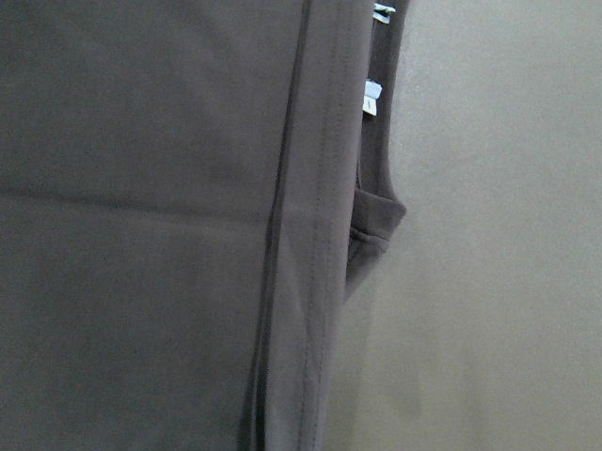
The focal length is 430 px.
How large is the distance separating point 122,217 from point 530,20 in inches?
9.72

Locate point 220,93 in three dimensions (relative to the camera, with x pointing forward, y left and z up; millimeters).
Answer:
(203, 38, 61)

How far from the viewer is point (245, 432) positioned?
0.541ft

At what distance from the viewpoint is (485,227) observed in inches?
8.18

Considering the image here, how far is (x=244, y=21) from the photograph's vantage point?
0.712 ft

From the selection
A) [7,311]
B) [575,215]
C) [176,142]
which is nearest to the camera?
[7,311]

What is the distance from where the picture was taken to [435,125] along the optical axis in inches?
8.64

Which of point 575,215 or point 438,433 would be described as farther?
point 575,215

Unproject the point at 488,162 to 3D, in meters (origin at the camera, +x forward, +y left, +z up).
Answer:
(0.218, -0.094, 0.031)

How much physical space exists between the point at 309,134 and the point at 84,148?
99 millimetres

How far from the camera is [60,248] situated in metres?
0.173

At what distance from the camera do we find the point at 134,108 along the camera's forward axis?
19.5 centimetres

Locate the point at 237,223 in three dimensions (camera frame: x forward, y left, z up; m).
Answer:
(0.187, 0.028, 0.000)

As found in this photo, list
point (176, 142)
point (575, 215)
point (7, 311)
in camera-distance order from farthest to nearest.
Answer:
1. point (575, 215)
2. point (176, 142)
3. point (7, 311)

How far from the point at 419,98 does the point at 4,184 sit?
7.61 inches

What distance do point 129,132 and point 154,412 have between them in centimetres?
11.6

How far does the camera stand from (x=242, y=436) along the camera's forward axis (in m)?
0.164

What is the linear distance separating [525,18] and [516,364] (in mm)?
193

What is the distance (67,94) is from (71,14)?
1.70 inches

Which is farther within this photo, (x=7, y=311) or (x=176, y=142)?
(x=176, y=142)

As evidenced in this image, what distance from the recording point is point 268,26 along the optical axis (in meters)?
0.218

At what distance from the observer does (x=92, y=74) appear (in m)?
0.196
